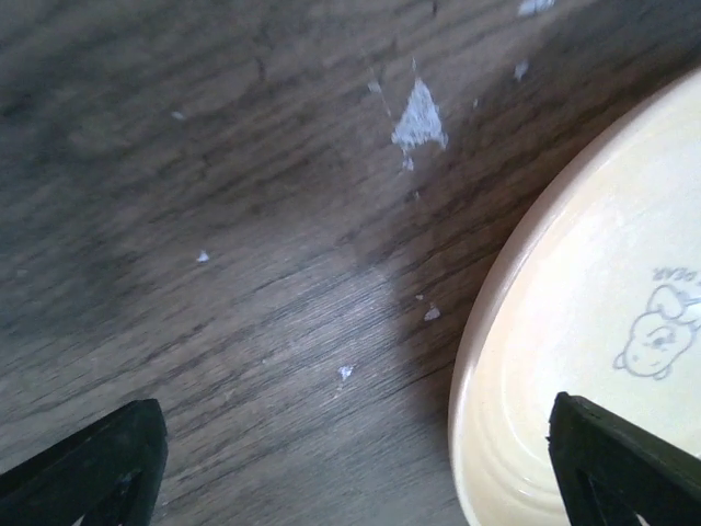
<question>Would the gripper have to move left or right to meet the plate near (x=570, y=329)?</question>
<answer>Right</answer>
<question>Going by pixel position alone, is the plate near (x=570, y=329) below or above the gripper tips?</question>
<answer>Above</answer>
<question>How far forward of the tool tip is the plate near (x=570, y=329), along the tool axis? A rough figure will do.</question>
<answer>5cm</answer>
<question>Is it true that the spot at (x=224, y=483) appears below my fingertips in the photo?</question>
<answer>Yes</answer>
